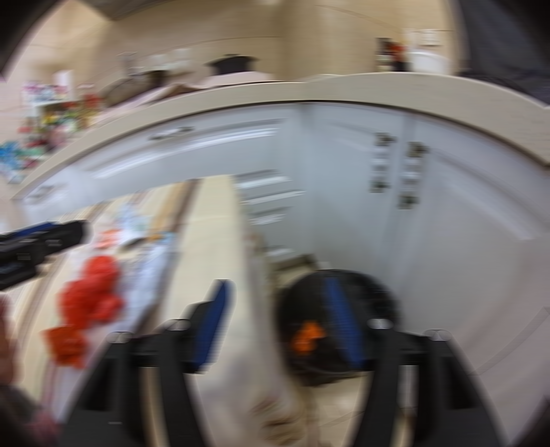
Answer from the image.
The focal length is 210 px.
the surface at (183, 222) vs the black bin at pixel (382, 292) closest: surface at (183, 222)
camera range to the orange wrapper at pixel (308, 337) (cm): 45.5
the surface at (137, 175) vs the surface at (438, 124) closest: surface at (438, 124)
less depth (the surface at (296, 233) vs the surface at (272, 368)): surface at (272, 368)
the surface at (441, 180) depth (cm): 24.4
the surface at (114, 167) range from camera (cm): 49.3
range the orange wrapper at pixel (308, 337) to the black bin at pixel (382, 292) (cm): 20.3
